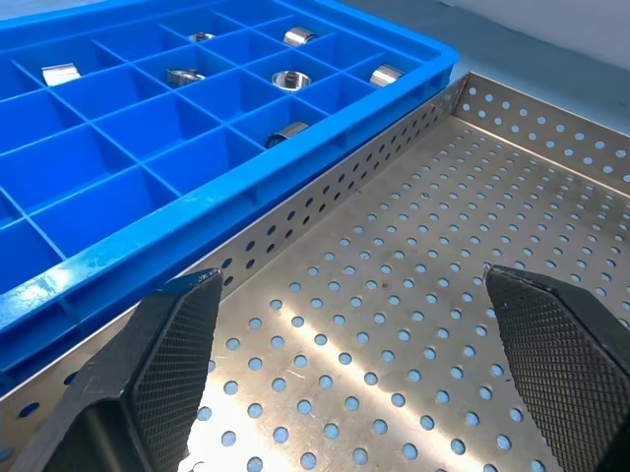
camera depth of the surface at (67, 271) = 5.4 inches
camera depth of the surface at (375, 409) = 7.3 inches
camera depth of the surface at (556, 354) = 2.9 inches
camera depth of the surface at (133, 29) = 12.6 inches
camera depth of the surface at (402, 252) = 9.9 inches
camera depth of the surface at (495, 159) = 12.8 inches
real distance the surface at (67, 271) to the surface at (495, 159) = 12.5 inches
